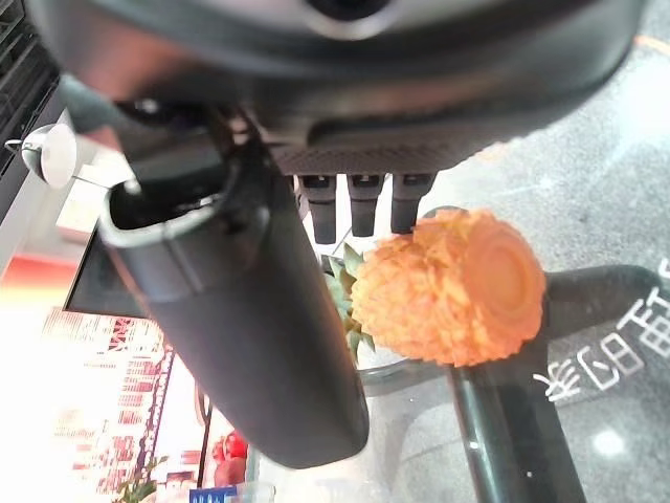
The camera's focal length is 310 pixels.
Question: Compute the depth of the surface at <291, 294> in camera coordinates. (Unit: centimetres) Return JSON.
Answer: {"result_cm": 6.6}

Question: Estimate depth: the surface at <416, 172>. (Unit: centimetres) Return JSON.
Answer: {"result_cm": 7.7}

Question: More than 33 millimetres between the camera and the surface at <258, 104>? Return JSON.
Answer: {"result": true}

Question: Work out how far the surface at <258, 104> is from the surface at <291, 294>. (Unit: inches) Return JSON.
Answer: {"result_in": 1.4}

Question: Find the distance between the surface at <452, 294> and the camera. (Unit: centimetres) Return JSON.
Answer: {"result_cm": 12.9}

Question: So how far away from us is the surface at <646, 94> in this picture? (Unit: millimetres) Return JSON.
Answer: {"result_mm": 177}

